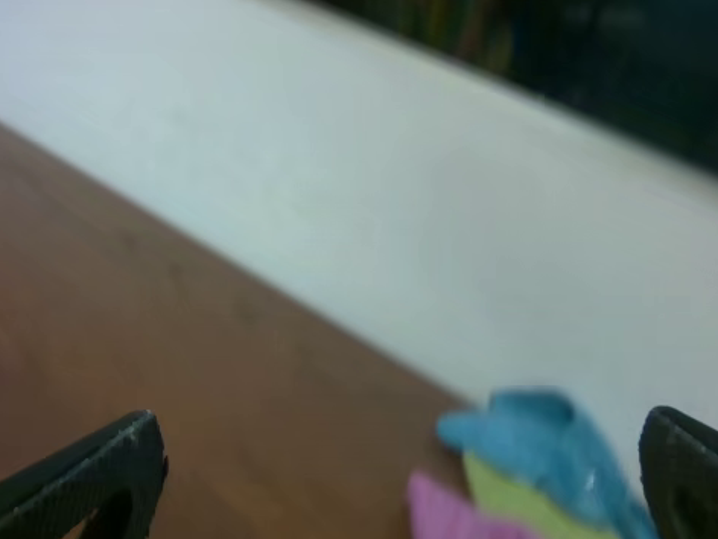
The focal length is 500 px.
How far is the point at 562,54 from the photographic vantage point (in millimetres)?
937

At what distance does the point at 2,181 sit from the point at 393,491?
642 mm

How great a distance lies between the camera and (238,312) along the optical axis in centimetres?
62.3

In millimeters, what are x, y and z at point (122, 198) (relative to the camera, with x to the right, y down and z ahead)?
(-369, -111, 798)

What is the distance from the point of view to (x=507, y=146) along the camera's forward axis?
2.026 ft

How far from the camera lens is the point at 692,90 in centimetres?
86.3

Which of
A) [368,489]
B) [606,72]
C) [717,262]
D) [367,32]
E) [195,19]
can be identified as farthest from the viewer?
[606,72]

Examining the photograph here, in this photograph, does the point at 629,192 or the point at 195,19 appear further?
the point at 195,19

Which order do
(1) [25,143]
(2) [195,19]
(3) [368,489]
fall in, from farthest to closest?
(1) [25,143] > (2) [195,19] > (3) [368,489]

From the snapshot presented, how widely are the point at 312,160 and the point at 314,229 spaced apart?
9.9 centimetres

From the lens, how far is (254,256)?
767 millimetres

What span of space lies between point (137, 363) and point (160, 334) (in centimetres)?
5.7

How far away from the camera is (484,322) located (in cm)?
64.9

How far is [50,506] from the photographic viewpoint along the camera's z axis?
0.069m

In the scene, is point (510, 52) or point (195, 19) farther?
point (510, 52)

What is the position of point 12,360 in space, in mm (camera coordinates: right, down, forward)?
(-281, 74, 420)

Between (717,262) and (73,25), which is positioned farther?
(73,25)

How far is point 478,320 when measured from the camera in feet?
2.140

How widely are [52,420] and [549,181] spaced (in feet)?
1.844

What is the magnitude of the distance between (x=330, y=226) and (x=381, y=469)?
0.361 metres

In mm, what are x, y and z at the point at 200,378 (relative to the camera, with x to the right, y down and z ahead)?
(-152, 105, 487)

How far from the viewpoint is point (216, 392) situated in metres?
0.478

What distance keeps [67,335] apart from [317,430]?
246mm
